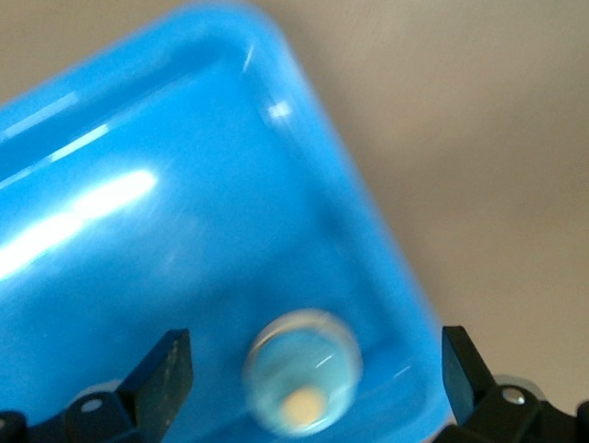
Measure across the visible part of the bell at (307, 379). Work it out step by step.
Physical size ≈ 6.3 cm
Edge pixels: (266, 325), (337, 419)
Size in pixels = √((337 − 266)² + (419 − 325)²) = 118 px
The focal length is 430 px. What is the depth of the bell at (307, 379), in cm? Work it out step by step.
Distance = focal length × physical size ÷ size in pixels = 430 × 6.3 ÷ 118 = 23.0 cm
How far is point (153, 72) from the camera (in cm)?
20.8
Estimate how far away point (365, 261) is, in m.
0.221
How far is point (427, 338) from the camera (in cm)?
23.0
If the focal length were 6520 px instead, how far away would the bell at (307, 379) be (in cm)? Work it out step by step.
Distance = focal length × physical size ÷ size in pixels = 6520 × 6.3 ÷ 118 = 348.1 cm
